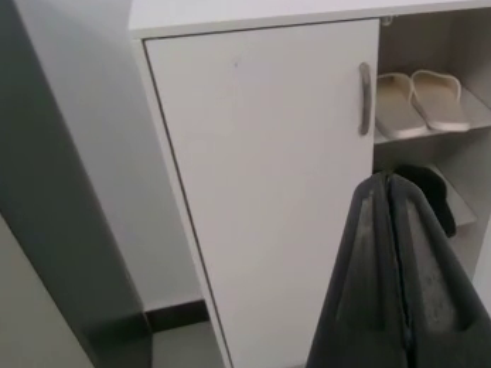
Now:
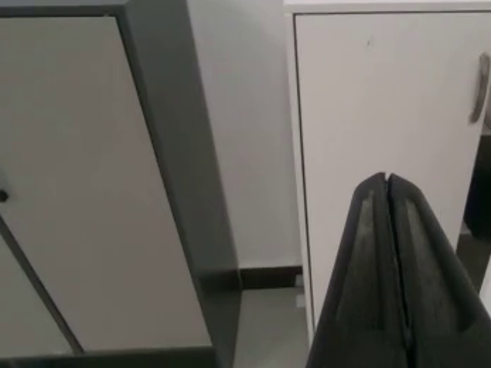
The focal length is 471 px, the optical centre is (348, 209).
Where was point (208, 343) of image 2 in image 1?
out of view
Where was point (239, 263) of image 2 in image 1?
[144, 305]
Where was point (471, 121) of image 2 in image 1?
[361, 132]
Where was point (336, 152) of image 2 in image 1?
[220, 183]
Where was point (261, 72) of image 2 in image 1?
[131, 99]
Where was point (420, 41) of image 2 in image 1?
[293, 56]
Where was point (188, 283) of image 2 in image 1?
[75, 348]
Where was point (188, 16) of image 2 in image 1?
[31, 43]
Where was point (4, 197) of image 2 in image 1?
out of view
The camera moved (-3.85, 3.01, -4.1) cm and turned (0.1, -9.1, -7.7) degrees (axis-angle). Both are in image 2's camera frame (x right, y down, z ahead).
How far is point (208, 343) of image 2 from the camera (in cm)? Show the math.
In image 1: out of view, so can't triangulate
Estimated depth ≈ 82.6 cm
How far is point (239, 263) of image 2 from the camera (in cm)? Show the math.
In image 1: (144, 305)
Lens distortion: small
Corrected for the turn = (144, 305) rotated by (-0.1, 9.1, 7.7) degrees = (217, 279)
Parallax in x = 217 - 239 = -22 px
Pixels from centre = 217 - 348 = -131 px
Depth = (focal length * move right - pixels from centre * move ahead) / parallax = (471 * (-3.85) - (-131) * (-4.1)) / (-22) = (-1813.35 - 537.1) / (-22) = -2350.45 / (-22) = 106.8 cm
